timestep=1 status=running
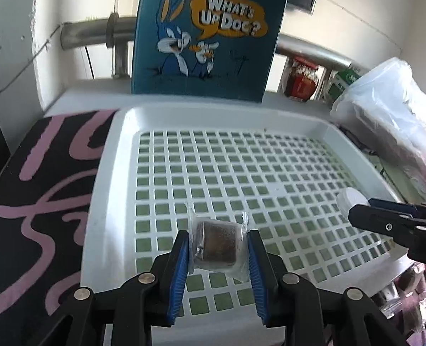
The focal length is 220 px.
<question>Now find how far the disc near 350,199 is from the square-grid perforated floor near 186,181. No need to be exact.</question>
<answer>0.14 meters</answer>
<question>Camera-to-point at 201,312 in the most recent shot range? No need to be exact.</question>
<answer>0.11 meters</answer>
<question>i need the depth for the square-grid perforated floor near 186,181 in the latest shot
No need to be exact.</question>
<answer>0.20 meters</answer>
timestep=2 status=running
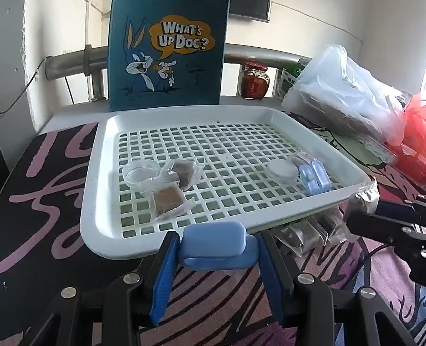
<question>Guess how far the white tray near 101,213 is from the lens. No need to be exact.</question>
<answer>0.16 meters</answer>
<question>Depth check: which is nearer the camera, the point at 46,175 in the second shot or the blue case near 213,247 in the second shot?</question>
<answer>the blue case near 213,247 in the second shot</answer>
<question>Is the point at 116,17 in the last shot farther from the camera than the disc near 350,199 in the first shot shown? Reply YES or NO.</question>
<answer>YES</answer>
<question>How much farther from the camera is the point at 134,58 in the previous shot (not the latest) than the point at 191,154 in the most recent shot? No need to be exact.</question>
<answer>0.04 meters</answer>
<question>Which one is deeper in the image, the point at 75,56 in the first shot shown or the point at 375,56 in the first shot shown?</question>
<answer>the point at 375,56 in the first shot shown</answer>
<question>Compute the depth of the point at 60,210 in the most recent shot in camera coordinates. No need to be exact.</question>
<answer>0.19 meters</answer>
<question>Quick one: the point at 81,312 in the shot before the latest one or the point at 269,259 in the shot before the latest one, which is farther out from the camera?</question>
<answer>the point at 269,259 in the shot before the latest one</answer>
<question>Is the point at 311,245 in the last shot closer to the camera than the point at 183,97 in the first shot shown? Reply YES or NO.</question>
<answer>YES</answer>
